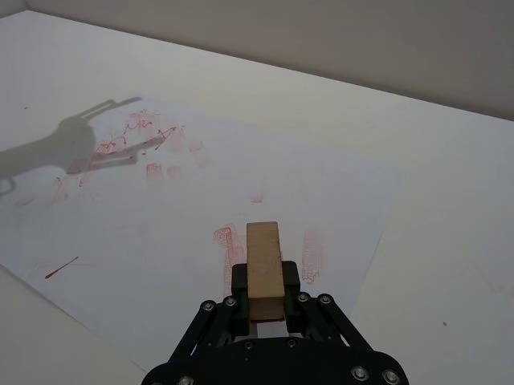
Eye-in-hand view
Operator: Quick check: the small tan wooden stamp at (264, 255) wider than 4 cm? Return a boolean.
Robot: false
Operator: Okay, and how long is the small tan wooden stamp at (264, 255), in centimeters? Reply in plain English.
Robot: Approximately 5.2 cm.
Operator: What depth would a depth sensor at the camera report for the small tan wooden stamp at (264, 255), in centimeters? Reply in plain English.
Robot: Estimated at 16.5 cm.
